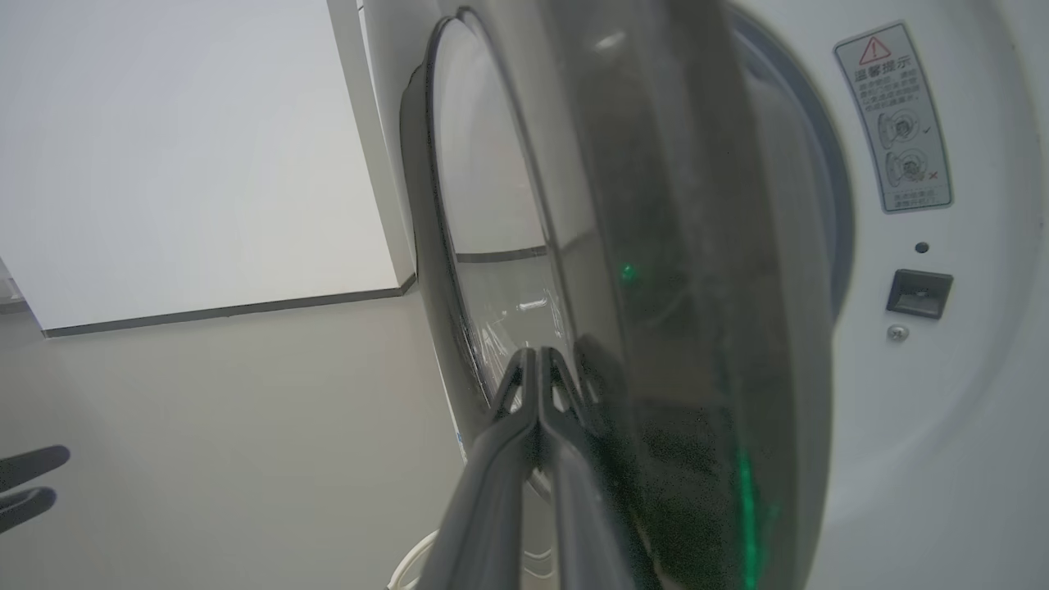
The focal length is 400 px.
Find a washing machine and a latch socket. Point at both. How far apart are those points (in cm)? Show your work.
Washing machine: pixel (942, 426), depth ~ 18.1 cm
Latch socket: pixel (919, 292), depth ~ 17.9 cm
Offset across the image ~ 6.5 cm
Depth offset = 18.1 - 17.9 = 0.2 cm
Straight-line distance = sqrt(offset across the image**2 + depth offset**2) = sqrt(6.5**2 + 0.2**2) = 6.5 cm
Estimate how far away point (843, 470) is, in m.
0.230
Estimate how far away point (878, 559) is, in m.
0.218
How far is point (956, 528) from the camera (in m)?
0.183
